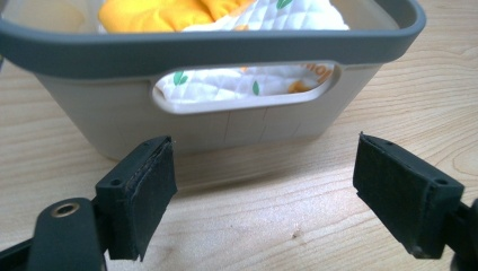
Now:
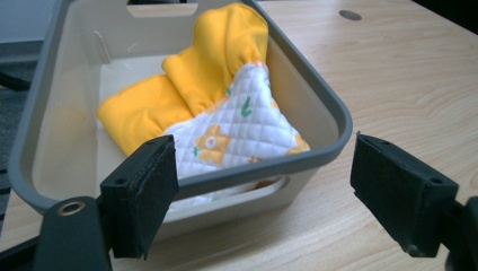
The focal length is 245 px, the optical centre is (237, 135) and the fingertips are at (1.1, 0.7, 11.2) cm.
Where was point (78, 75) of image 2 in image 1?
out of view
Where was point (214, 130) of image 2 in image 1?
[241, 29]
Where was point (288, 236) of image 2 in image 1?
[316, 169]
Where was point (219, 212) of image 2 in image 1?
[243, 118]
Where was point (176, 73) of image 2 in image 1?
out of view
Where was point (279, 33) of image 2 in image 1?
out of view
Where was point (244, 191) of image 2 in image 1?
[277, 93]
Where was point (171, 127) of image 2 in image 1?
[187, 28]
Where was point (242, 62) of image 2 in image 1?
out of view
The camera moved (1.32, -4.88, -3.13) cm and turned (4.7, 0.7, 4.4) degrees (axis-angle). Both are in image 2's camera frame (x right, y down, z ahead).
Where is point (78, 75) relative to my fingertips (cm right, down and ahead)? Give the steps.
Match in image 1: out of view, so can't triangulate
Estimated depth ≈ 22.0 cm
Right of the camera ≈ -14.5 cm
Down from the camera ≈ -5.4 cm
From the fingertips = (right, down, depth) - fingertips = (-14.5, -5.4, 22.0) - (1.1, 0.7, 11.2) = (-15.6, -6.1, 10.8) cm
Would the fingertips close on that exact spot? no
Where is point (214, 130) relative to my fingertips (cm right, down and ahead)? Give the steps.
Match in image 1: (241, 29)
Lens distortion: small
Corrected for the turn = (241, 29) rotated by (-4.7, -0.7, -4.4) degrees = (231, 52)
Shift in y = 52 - 130 = -78 px
Pixels from centre = 52 - 135 = -83 px
Depth = (focal length * move down - pixels from centre * move ahead) / shift = (245 * (-4.88) - (-83) * (-3.13)) / (-78) = (-1195.6 - 259.79) / (-78) = -1455.39 / (-78) = 18.7 cm
Right of the camera = (x - centre x) * depth / focal length = (214 - 237) * 18.7 / 245 = -1.8 cm
Down from the camera = (y - centre y) * depth / focal length = (130 - 135) * 18.7 / 245 = -0.4 cm
From the fingertips = (right, down, depth) - fingertips = (-1.8, -0.4, 18.7) - (1.1, 0.7, 11.2) = (-2.9, -1.1, 7.5) cm
Would the fingertips close on that exact spot? no
